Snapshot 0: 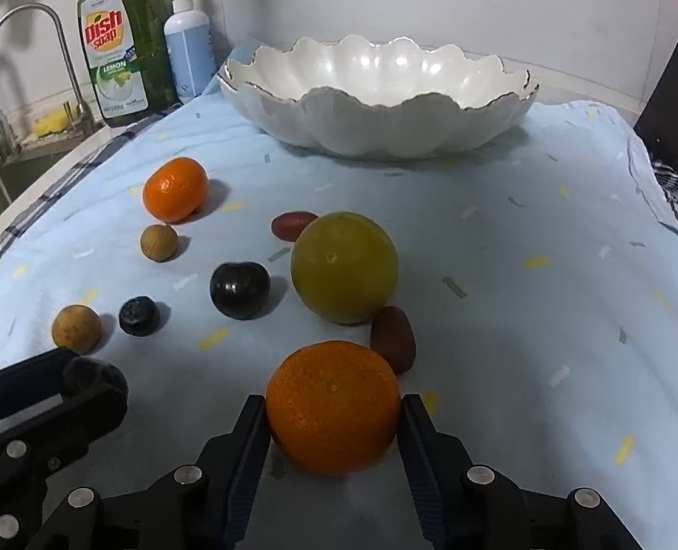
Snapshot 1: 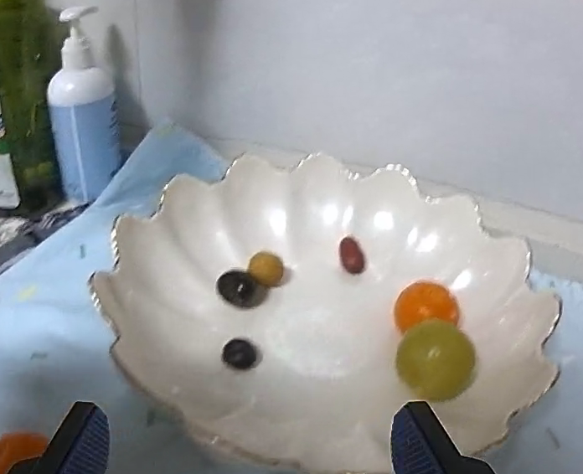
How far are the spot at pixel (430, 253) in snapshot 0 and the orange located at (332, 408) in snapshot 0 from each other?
About 121 mm
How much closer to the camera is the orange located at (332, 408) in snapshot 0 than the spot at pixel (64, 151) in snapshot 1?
322 mm
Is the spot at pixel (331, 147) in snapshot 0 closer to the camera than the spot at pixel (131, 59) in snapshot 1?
Yes
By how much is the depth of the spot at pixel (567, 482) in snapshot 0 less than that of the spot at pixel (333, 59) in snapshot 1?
284 mm
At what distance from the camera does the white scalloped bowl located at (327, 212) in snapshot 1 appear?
About 414 mm
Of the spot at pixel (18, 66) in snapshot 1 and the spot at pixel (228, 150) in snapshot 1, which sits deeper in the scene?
The spot at pixel (228, 150) in snapshot 1
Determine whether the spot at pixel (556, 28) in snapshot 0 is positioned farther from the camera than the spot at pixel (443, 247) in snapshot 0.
Yes
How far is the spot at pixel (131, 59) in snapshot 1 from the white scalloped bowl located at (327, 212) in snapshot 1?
About 225 mm
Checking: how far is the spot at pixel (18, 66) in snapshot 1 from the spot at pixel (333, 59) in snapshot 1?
About 255 mm
